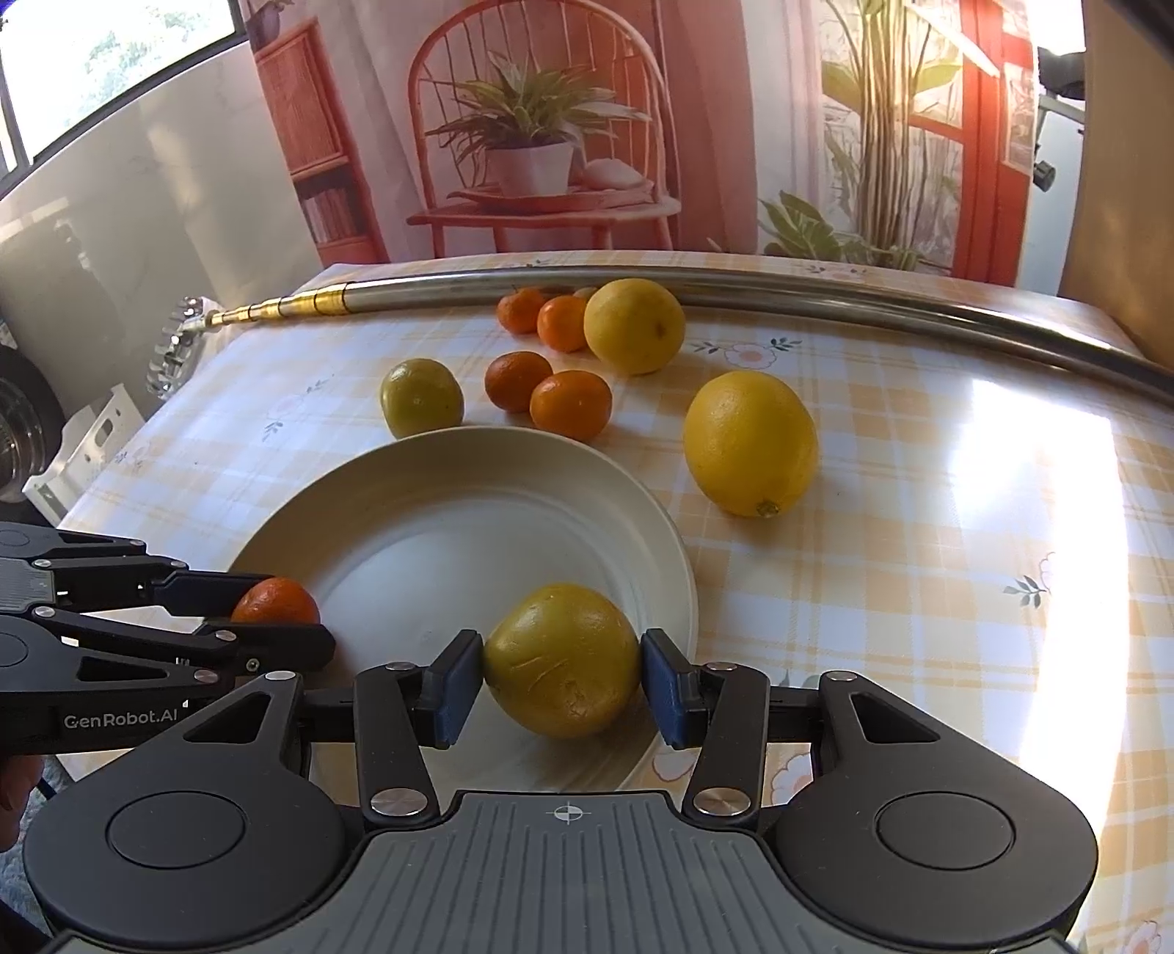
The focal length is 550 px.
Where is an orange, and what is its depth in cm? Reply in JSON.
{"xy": [572, 402], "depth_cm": 25.3}
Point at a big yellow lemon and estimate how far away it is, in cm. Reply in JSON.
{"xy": [633, 323], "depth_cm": 27.0}
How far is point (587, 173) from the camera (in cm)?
67.6
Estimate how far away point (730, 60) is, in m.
0.48
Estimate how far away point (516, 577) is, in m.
0.21
